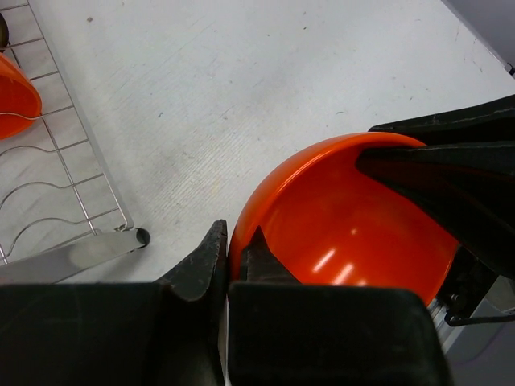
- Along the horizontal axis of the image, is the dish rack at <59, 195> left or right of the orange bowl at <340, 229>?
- left
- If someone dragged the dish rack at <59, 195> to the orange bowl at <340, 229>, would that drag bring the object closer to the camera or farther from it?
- closer
